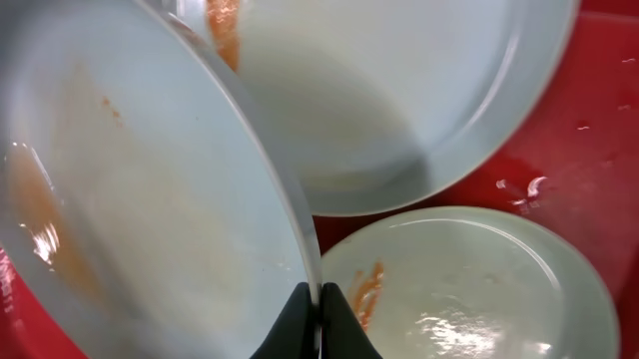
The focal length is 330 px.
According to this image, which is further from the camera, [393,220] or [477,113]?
[393,220]

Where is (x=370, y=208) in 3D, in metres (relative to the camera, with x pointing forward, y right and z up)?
(0.177, 0.030, -0.017)

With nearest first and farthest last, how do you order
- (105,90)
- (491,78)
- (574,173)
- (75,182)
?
1. (105,90)
2. (75,182)
3. (491,78)
4. (574,173)

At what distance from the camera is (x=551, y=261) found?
0.176 m

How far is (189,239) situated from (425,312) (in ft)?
0.493

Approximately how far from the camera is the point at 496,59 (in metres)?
0.146

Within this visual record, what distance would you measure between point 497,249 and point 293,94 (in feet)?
0.462

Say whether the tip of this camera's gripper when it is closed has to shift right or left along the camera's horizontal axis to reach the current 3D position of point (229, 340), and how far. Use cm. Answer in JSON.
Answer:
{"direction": "left", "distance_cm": 3.3}

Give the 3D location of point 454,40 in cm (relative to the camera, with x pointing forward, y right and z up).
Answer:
(15.0, 6.4, 6.4)

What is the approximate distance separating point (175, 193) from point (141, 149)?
0.018m

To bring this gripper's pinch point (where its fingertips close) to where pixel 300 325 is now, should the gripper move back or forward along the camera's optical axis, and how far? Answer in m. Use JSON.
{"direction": "back", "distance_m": 0.028}

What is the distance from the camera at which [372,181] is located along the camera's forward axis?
178 mm

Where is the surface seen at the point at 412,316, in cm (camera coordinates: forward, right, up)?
(19.7, 5.9, -8.5)

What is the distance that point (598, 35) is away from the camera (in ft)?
0.510

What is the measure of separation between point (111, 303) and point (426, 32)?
0.625 ft

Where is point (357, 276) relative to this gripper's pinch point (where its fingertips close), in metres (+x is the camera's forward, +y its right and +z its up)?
(0.097, 0.025, -0.023)

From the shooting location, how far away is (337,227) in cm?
18.7

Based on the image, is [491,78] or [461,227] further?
[461,227]

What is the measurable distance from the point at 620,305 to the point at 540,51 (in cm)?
15.6

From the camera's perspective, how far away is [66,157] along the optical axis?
0.120 meters

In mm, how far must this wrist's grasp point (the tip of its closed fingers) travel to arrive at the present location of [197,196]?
49

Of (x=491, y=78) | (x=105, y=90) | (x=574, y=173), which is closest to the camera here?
(x=105, y=90)

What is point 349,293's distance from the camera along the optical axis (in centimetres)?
19.5

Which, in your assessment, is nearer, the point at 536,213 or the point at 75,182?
the point at 75,182

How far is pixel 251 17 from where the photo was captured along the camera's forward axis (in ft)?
0.501

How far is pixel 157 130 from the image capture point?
10.1 centimetres

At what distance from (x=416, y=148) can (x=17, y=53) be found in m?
0.166
